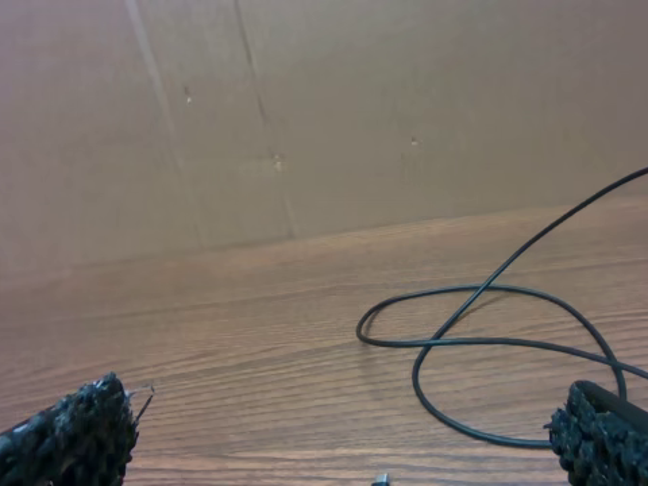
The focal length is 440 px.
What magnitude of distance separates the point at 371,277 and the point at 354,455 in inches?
9.44

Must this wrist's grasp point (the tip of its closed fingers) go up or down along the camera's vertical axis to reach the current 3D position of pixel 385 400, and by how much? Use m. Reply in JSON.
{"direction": "down", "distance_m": 0.089}

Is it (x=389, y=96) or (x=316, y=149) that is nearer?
(x=389, y=96)

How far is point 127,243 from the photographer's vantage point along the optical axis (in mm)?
719

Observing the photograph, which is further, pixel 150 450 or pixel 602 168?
pixel 602 168

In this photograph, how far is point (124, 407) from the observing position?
9.4 centimetres

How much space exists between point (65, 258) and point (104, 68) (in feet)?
1.065

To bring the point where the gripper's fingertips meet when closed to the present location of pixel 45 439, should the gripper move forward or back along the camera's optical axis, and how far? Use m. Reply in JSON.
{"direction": "back", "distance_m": 0.024}

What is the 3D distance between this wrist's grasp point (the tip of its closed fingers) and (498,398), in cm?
26.5

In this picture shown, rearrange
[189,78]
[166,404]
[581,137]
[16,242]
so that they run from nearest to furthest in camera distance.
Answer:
[166,404]
[581,137]
[189,78]
[16,242]

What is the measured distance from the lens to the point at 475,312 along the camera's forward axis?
1.354ft

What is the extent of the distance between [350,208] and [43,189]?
474 mm

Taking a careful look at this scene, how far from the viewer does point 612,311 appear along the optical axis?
0.370 metres

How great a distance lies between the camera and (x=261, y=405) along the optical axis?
366mm

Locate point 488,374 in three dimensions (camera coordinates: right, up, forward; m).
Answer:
(0.130, -0.104, 0.339)

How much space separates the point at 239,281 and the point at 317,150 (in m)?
0.208

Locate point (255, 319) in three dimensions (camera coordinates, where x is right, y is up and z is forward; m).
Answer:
(-0.074, -0.084, 0.489)

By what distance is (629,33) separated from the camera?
49.2cm

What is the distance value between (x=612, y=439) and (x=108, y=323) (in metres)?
0.575

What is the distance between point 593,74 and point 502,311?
0.339 meters

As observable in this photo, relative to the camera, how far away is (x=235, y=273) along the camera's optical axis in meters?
0.603

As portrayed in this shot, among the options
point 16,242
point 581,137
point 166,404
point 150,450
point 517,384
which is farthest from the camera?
point 16,242

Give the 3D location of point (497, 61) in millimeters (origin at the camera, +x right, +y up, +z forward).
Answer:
(217, 227, 529)

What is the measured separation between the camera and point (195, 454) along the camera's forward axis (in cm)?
33.5

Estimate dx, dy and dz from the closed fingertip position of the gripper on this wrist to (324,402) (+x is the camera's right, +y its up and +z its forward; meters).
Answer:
(-0.005, -0.094, 0.258)

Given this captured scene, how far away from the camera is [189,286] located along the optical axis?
0.594m

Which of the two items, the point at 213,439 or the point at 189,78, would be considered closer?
the point at 213,439
